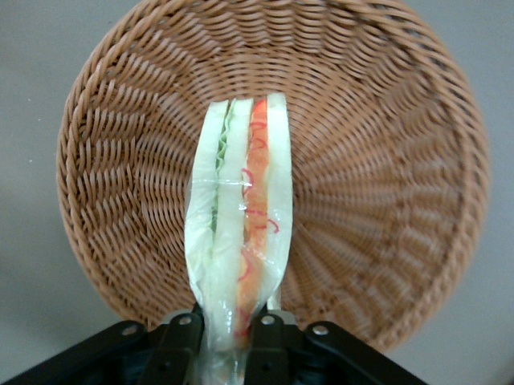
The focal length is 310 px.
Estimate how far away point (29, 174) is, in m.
0.28
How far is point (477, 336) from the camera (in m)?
0.29
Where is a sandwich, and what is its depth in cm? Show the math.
Pixel: (238, 241)
Edge pixels: (185, 239), (291, 239)
Apparent span = 291 − 185 = 106 px
Real span ≈ 4.7 cm
Depth = focal length × real span ÷ apparent span = 310 × 4.7 ÷ 106 = 13.7 cm
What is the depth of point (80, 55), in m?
0.25
